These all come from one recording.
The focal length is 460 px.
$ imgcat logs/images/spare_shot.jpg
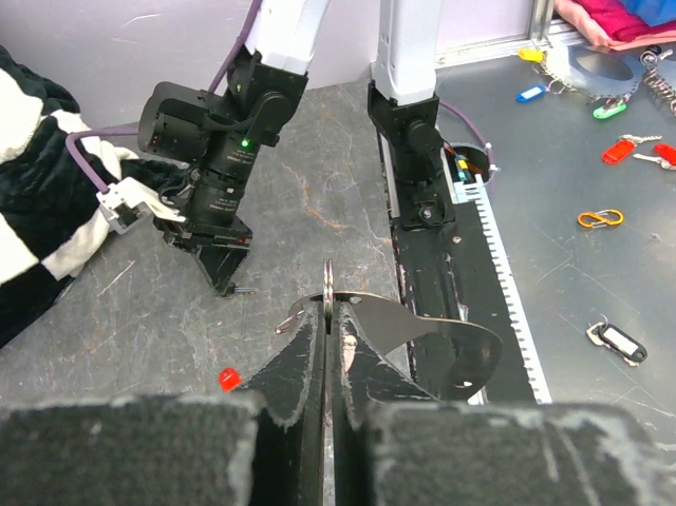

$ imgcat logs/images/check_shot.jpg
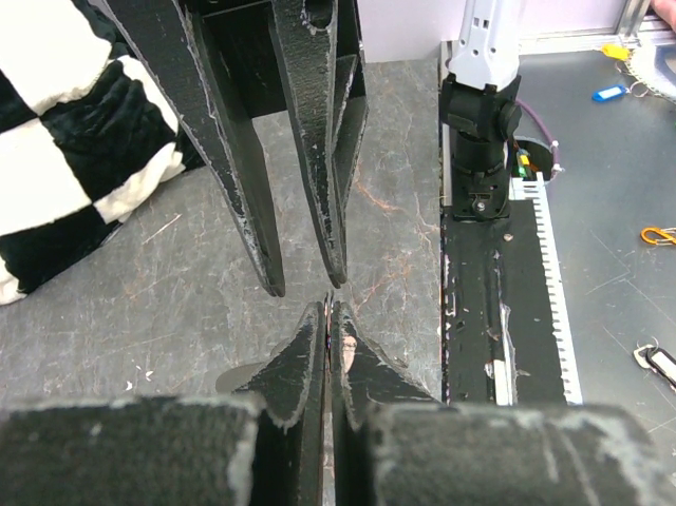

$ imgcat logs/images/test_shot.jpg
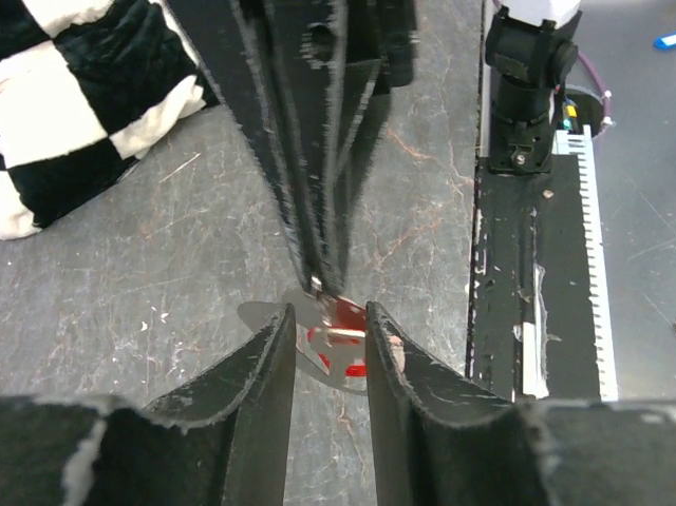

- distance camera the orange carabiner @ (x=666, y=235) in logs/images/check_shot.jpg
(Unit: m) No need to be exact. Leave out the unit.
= 0.52
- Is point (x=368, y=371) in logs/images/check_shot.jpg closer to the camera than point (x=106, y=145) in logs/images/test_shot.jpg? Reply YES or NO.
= YES
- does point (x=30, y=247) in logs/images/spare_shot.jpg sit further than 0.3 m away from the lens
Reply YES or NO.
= YES
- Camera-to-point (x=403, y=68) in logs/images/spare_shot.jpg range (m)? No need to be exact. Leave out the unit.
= 0.49
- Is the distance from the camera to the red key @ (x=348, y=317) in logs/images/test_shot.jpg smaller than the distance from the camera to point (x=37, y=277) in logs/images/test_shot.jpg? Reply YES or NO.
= YES
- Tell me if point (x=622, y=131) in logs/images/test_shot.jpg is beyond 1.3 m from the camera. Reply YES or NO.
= NO
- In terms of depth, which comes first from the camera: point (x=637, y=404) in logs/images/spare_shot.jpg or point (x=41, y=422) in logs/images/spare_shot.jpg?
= point (x=41, y=422) in logs/images/spare_shot.jpg
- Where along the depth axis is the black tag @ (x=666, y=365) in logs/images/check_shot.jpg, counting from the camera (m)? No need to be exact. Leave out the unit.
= 0.44
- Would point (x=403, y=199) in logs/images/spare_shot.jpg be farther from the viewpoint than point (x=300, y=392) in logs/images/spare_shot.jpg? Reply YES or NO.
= YES
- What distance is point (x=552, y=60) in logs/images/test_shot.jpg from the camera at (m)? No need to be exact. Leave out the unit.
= 0.46
